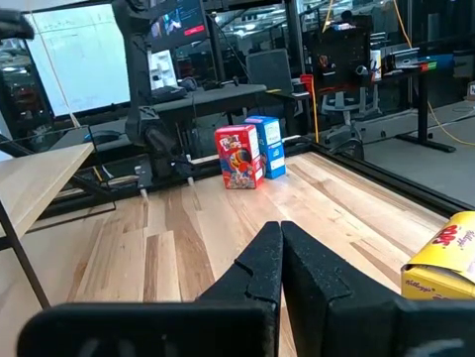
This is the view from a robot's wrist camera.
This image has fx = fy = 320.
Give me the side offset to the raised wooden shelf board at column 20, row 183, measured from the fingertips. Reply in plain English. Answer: The side offset from the fingertips to the raised wooden shelf board at column 20, row 183 works out to 30.9 centimeters to the left.
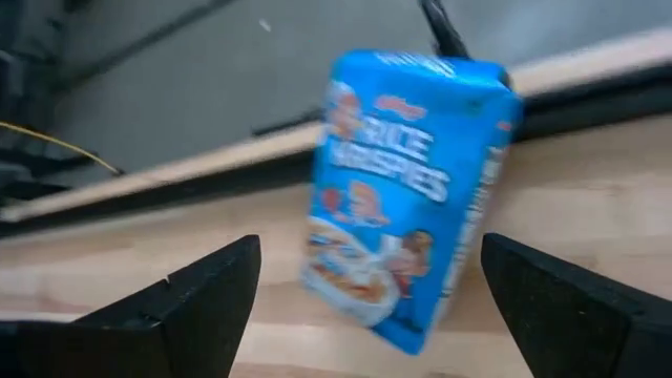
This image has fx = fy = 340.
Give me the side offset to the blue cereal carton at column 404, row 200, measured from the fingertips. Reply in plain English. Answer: The side offset from the fingertips to the blue cereal carton at column 404, row 200 works out to 1.6 centimeters to the right.
